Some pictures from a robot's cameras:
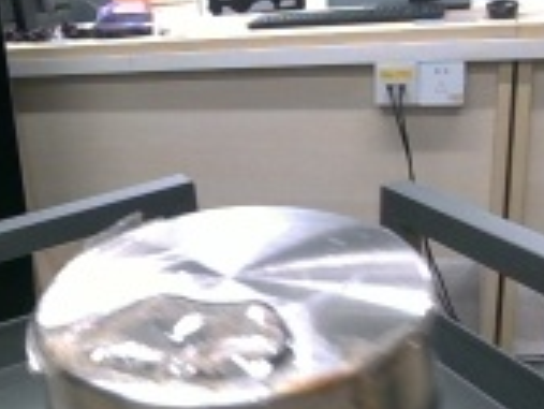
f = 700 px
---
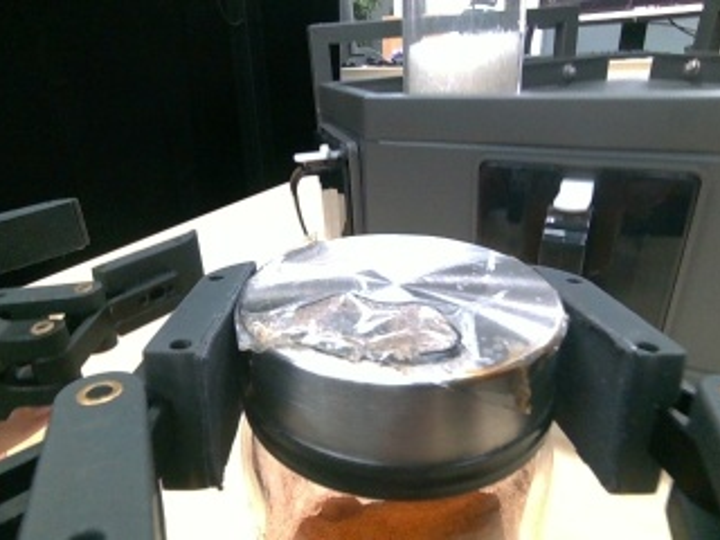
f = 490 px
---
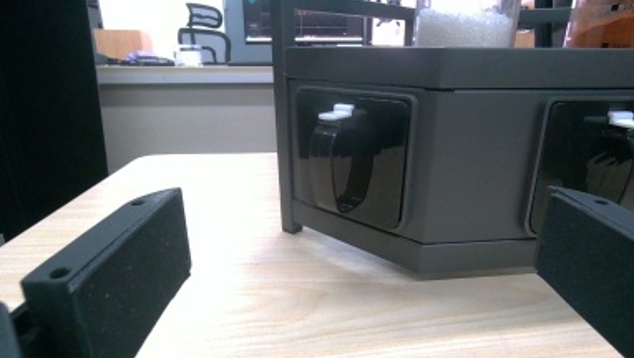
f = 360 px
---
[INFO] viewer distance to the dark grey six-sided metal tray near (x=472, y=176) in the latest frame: 21 centimetres
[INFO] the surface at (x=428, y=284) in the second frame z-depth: 9 centimetres
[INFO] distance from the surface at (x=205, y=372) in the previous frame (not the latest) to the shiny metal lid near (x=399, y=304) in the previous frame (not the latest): 3 centimetres
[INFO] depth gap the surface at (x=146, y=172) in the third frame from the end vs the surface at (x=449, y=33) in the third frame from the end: 24 centimetres
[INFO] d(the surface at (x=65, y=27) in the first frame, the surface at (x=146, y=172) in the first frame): 55 centimetres
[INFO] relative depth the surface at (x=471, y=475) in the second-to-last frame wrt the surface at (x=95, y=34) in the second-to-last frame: -104 centimetres
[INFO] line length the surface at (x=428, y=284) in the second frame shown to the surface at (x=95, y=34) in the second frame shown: 132 centimetres
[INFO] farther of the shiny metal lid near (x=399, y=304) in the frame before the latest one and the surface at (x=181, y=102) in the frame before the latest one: the surface at (x=181, y=102) in the frame before the latest one
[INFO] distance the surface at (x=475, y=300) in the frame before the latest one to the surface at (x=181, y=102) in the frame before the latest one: 145 centimetres
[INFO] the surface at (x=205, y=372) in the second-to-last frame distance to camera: 7 centimetres
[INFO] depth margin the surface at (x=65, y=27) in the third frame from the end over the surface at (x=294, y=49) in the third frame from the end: 42 centimetres
